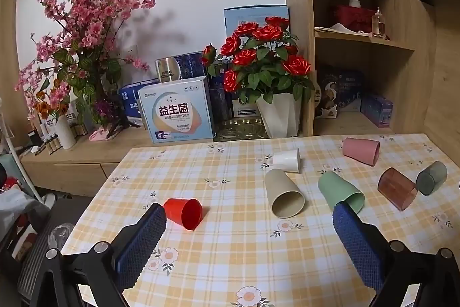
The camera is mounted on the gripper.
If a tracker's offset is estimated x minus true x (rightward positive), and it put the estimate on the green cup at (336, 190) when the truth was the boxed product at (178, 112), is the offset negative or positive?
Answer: Positive.
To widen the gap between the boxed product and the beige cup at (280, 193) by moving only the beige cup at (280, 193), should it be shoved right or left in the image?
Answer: Right.
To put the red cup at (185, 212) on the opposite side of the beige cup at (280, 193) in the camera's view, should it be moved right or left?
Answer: Right.
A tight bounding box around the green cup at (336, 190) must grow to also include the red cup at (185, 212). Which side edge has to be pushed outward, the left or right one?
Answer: Left.
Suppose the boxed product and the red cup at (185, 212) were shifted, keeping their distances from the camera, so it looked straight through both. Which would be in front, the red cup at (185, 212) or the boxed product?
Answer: The red cup.
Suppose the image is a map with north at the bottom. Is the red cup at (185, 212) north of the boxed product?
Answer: Yes.
